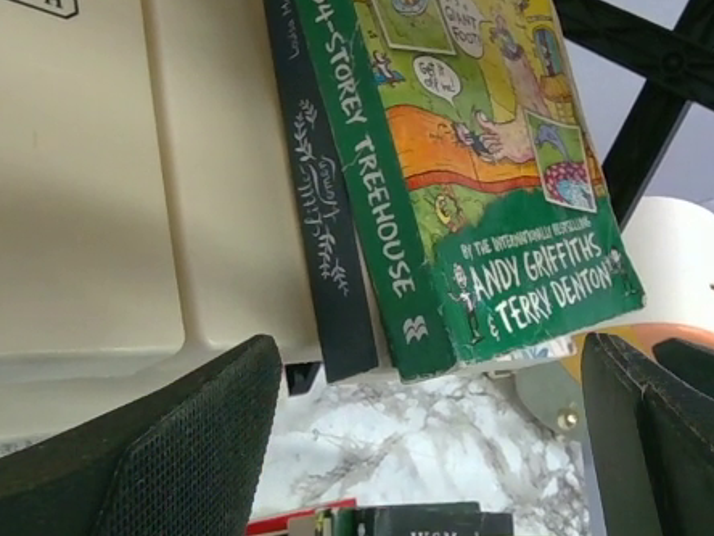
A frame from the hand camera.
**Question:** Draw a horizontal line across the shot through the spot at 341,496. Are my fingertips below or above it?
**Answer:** Above

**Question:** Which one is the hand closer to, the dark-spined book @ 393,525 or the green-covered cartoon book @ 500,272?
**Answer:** The green-covered cartoon book

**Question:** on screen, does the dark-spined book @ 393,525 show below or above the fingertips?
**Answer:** Below

